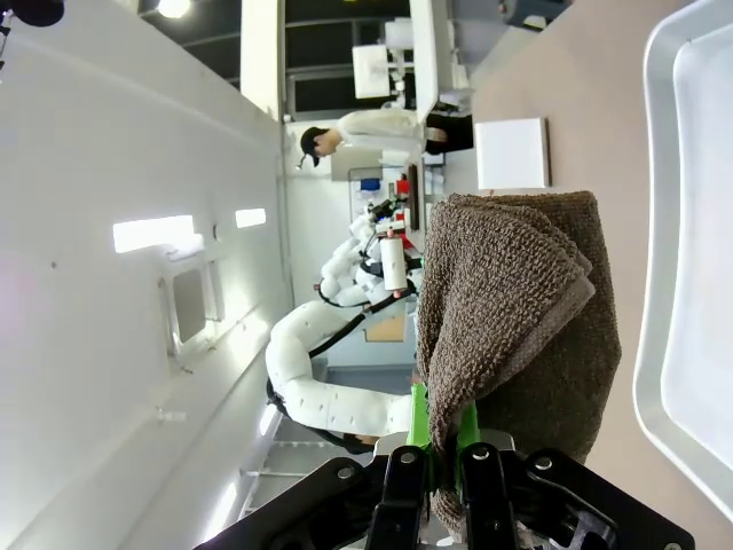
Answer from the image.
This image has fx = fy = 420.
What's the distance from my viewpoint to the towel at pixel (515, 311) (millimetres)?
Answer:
approx. 109 millimetres
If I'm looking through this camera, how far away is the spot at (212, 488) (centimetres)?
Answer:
approx. 292.2 centimetres
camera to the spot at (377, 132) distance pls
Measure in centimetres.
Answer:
approx. 250.5 centimetres
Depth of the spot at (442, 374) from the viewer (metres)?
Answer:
approx. 0.119 metres
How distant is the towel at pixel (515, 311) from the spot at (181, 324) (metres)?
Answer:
approx. 2.976 metres
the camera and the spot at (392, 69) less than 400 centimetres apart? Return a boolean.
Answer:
false
